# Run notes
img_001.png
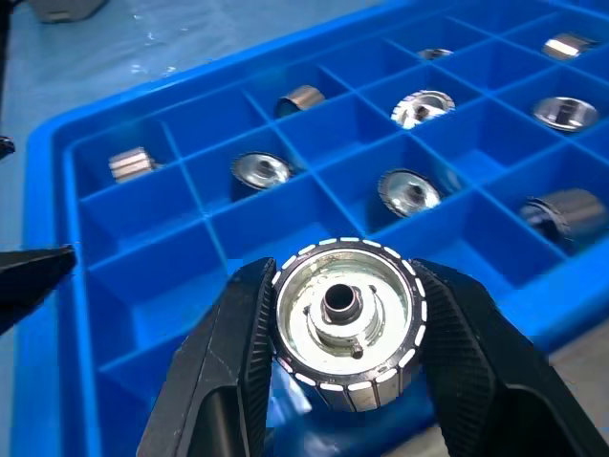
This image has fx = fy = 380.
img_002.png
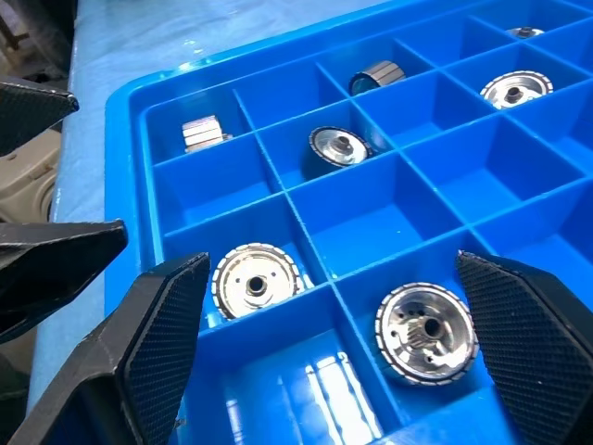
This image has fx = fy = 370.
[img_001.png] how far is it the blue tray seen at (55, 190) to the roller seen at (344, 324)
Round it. Around 7 in
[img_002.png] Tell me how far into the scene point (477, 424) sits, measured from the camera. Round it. Around 3 in
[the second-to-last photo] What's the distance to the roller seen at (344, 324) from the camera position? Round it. Around 3 in
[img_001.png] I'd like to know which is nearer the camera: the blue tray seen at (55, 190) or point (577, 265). Point (577, 265)
